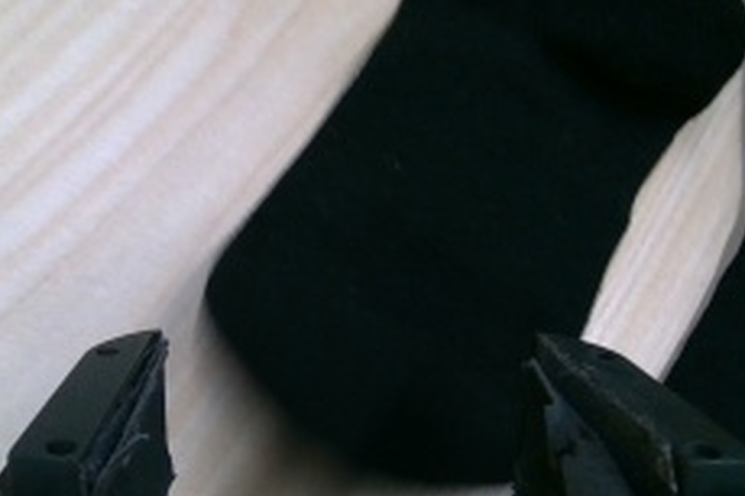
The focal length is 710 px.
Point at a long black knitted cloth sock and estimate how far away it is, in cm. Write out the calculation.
Location: (419, 248)
Opposite edges: (340, 102), (609, 252)
Size in the image = √((609 − 340)² + (252 − 102)²) = 308 px
Actual size ≈ 8.1 cm
Distance from the camera = focal length × actual size ÷ size in the image = 710 × 8.1 ÷ 308 = 18.7 cm
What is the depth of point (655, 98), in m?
0.20
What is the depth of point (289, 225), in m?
0.17
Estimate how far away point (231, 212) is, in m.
0.17
